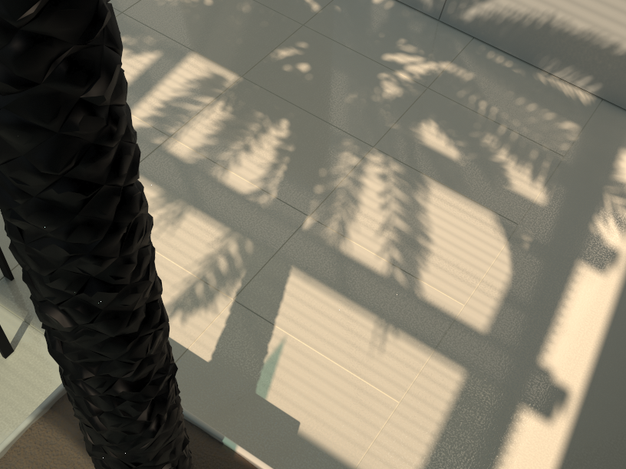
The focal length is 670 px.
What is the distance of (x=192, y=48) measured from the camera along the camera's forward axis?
536cm

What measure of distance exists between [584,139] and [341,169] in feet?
6.22

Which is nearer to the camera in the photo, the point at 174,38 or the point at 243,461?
the point at 243,461

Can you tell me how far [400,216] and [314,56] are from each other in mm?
1656

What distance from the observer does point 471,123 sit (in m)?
5.18

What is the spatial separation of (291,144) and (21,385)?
7.92 ft

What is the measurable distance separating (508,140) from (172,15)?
2740 millimetres

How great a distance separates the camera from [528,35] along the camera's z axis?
564 cm

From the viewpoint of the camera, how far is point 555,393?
3.75 meters

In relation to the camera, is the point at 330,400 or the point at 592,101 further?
the point at 592,101

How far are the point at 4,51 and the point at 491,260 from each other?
3.82m

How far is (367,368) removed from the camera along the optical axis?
12.2 feet

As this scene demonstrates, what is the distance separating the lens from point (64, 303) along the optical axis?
1208mm

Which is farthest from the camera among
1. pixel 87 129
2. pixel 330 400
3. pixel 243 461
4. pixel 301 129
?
pixel 301 129

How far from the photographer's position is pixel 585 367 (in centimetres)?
389

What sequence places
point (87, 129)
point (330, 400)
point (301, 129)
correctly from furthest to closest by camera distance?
point (301, 129) → point (330, 400) → point (87, 129)

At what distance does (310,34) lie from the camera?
5.64 m

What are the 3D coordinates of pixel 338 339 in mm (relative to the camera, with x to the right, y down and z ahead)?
(149, 602, 3815)

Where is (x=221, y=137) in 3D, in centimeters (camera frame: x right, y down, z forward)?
(-63, -65, 478)

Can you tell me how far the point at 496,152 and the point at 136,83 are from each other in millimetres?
2612

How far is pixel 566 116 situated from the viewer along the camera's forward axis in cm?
537

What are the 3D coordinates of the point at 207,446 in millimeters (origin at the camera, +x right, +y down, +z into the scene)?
(-437, 869, 2656)

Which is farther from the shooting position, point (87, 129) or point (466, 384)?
point (466, 384)
